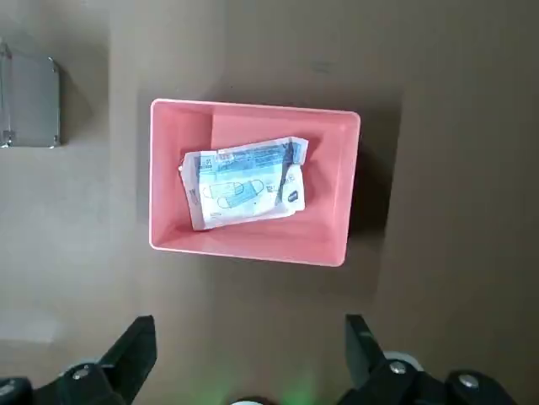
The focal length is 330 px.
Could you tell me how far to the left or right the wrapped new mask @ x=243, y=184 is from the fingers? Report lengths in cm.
left 4.1

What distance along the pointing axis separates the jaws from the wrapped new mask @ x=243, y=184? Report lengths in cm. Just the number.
43.6

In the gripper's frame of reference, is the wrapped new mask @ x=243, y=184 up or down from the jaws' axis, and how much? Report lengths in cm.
up 3.9

